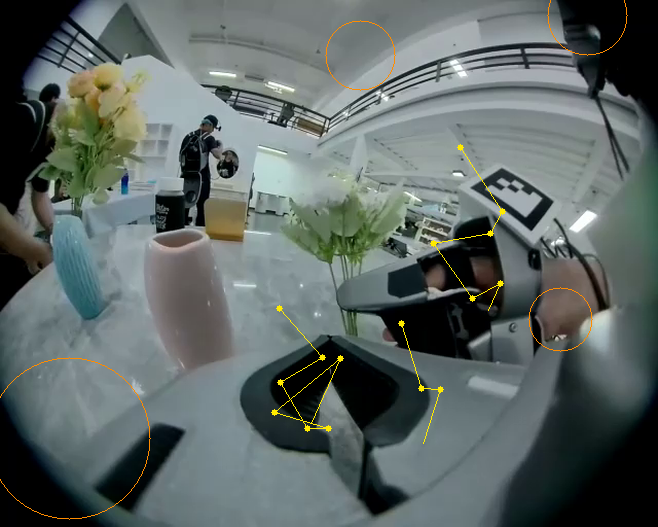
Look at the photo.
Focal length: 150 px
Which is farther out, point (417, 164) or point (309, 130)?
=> Point (309, 130)
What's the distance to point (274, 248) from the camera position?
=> 43.7 cm
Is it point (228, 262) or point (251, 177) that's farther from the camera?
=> Point (251, 177)
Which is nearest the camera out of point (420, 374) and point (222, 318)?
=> Point (420, 374)
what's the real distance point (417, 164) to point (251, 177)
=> 396.0 cm
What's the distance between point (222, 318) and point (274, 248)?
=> 36.3 cm
